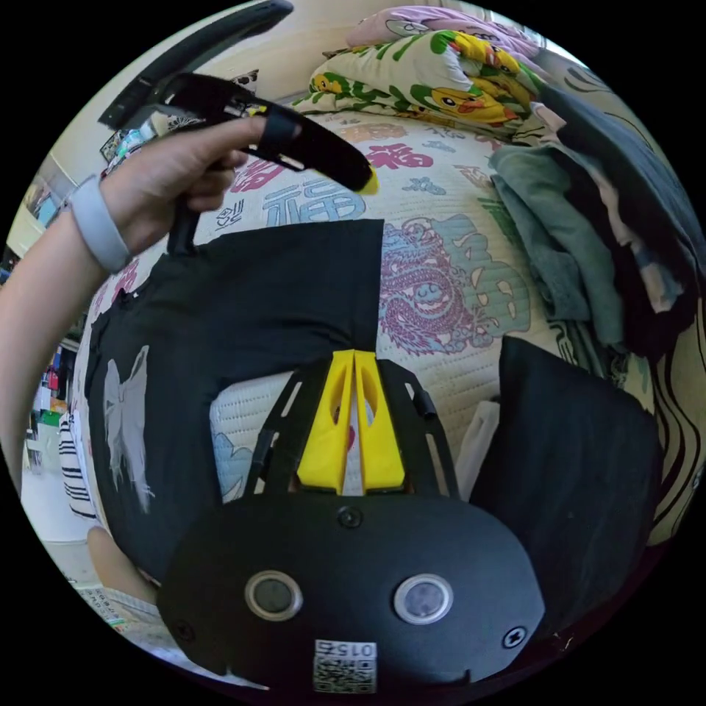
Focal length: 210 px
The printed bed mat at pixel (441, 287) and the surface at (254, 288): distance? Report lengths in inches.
9.3 in
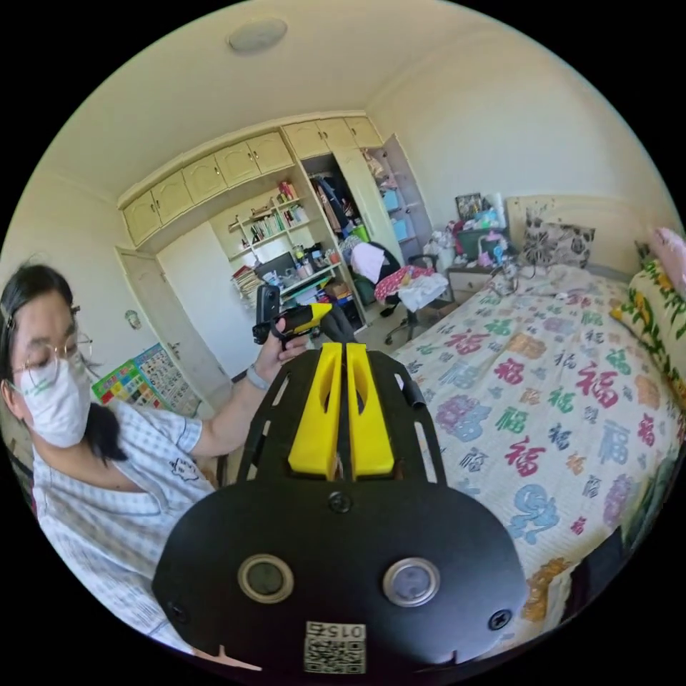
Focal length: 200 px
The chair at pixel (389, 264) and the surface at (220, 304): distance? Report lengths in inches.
99.4 in
